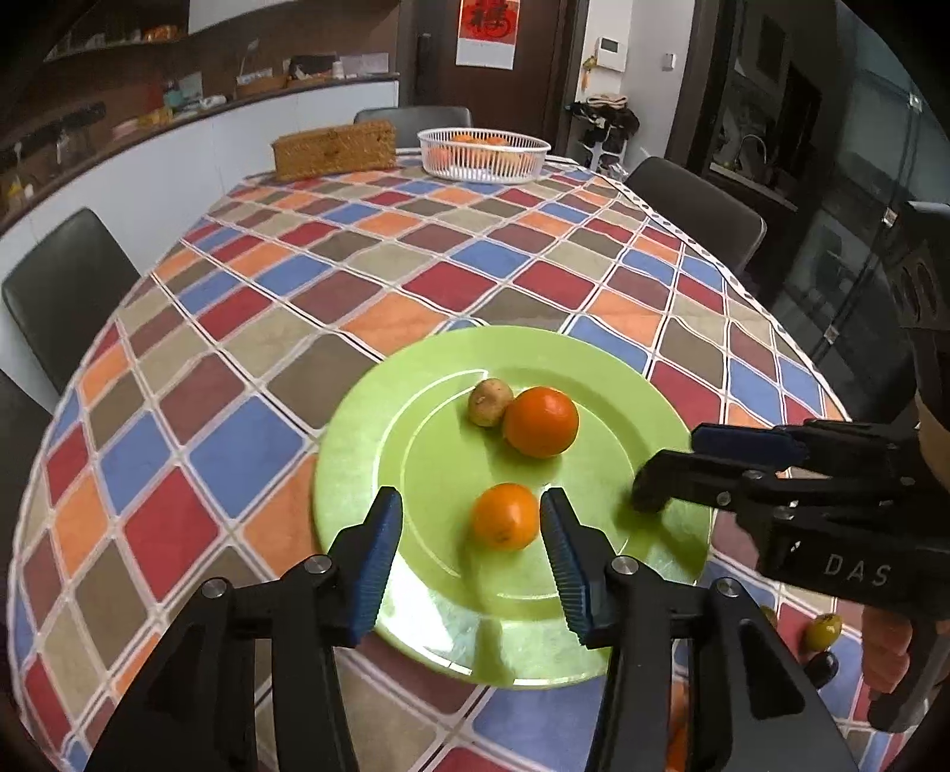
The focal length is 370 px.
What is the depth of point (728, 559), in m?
0.168
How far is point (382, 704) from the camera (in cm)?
11.8
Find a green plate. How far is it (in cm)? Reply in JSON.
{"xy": [369, 463], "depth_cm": 18.4}
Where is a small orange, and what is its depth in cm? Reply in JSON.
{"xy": [505, 515], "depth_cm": 14.8}
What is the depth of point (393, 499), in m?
0.117
